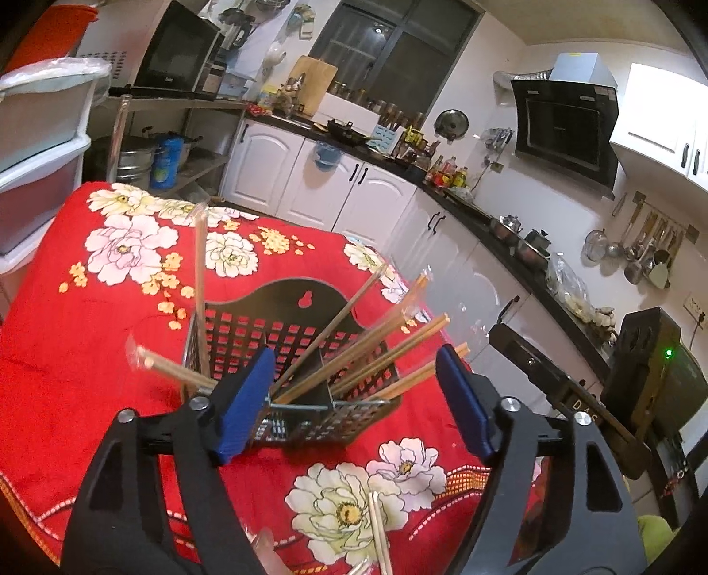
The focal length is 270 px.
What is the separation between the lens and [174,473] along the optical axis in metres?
0.157

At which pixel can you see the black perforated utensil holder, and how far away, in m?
(283, 336), 0.235 m

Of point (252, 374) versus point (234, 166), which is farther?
point (234, 166)

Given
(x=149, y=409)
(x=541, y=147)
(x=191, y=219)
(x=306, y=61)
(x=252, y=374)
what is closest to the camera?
(x=252, y=374)

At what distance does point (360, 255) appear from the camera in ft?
2.150

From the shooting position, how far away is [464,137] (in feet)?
6.715

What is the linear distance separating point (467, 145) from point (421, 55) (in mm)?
947

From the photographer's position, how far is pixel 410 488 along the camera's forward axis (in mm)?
246

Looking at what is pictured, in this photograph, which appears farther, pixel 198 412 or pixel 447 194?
pixel 447 194

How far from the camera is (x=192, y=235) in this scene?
1.326ft

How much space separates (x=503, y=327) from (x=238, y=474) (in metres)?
0.259

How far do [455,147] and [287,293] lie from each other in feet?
7.997

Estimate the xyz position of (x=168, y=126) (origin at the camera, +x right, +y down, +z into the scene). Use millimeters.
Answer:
(-1056, -891, 1107)

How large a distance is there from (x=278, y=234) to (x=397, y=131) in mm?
1949

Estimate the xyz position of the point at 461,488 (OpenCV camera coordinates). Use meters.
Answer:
(0.142, 0.271, 0.260)

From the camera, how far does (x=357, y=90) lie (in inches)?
73.43

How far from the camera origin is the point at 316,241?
0.607 meters

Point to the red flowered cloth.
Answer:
[89, 332]

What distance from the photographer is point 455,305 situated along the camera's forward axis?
1.150 metres
